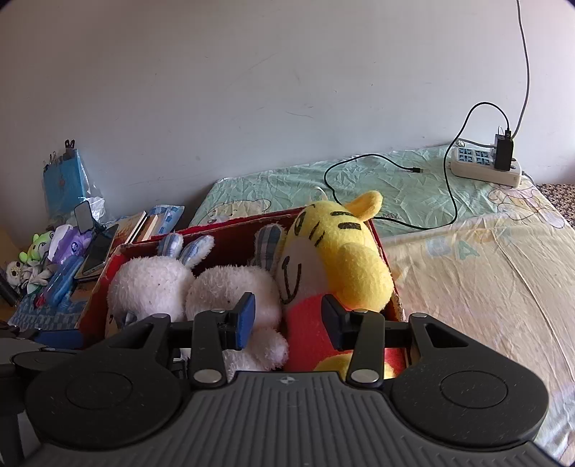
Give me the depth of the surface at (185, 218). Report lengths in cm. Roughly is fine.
76 centimeters

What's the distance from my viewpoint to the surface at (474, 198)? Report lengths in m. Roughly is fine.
0.40 meters

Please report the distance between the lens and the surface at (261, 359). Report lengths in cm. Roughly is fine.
15 centimeters

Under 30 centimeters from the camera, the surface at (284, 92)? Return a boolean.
False

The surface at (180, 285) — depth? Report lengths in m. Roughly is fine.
0.19 meters

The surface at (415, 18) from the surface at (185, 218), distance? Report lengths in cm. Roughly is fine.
81 centimeters

